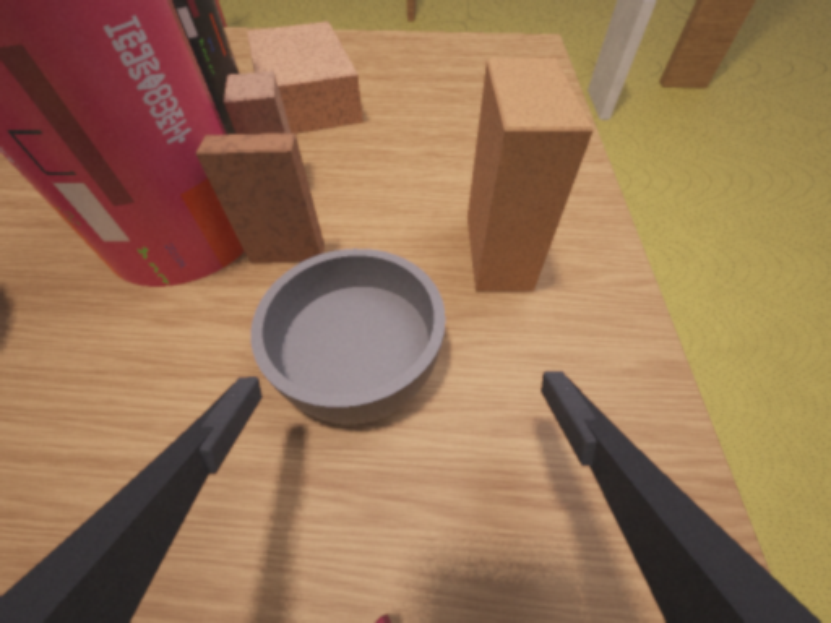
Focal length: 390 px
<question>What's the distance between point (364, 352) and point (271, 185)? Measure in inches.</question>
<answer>3.2 inches</answer>
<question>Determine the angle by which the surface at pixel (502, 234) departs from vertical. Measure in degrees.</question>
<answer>0 degrees</answer>
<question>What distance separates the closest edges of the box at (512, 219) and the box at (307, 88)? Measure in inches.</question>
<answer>5.1 inches</answer>
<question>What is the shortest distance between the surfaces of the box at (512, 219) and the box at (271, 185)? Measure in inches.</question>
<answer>3.1 inches</answer>
